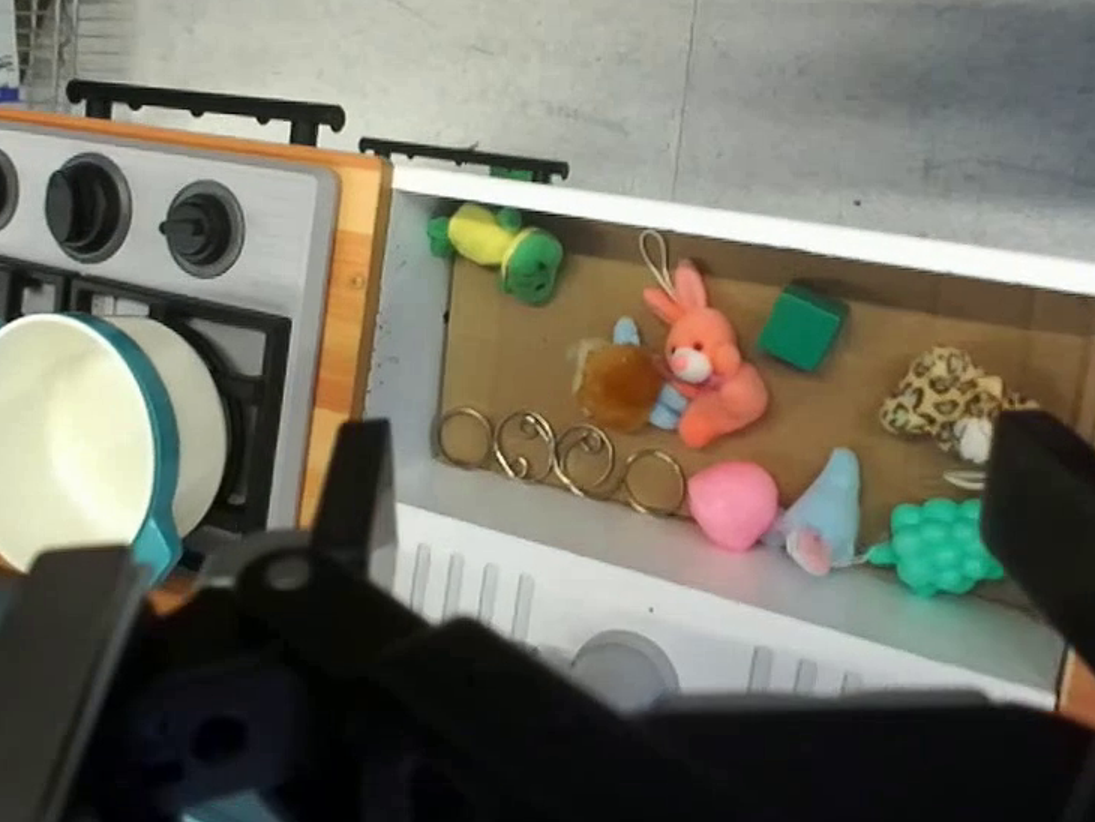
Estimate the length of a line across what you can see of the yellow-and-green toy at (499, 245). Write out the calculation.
Physical size ~ 6.8 cm
Endpoints: (444, 216), (556, 276)
Size in the image = sqrt((556 - 444)**2 + (276 - 216)**2) = 127 px
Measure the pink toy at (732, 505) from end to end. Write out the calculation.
Physical size ~ 4.3 cm
Endpoints: (732, 461), (732, 549)
Size in the image = 549 - 461 = 88 px
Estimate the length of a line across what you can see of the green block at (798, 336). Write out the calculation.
Physical size ~ 3.5 cm
Endpoints: (787, 362), (818, 293)
Size in the image = sqrt((818 - 787)**2 + (362 - 293)**2) = 76 px
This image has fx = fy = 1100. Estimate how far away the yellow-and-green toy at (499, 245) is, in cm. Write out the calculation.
Depth = focal length * physical size / size in the image = 1100 * 6.8 / 127 = 58.9 cm
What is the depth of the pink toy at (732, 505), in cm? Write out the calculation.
Depth = focal length * physical size / size in the image = 1100 * 4.3 / 88 = 53.8 cm
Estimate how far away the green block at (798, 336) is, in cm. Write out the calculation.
Depth = focal length * physical size / size in the image = 1100 * 3.5 / 76 = 50.7 cm
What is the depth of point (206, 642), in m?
0.107
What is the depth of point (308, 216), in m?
0.544
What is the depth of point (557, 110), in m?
1.114
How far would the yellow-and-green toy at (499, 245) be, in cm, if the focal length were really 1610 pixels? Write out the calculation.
Depth = focal length * physical size / size in the image = 1610 * 6.8 / 127 = 86.2 cm
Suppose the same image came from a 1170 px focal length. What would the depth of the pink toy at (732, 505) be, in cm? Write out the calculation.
Depth = focal length * physical size / size in the image = 1170 * 4.3 / 88 = 57.2 cm
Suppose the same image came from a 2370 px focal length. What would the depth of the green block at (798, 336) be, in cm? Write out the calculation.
Depth = focal length * physical size / size in the image = 2370 * 3.5 / 76 = 109.1 cm
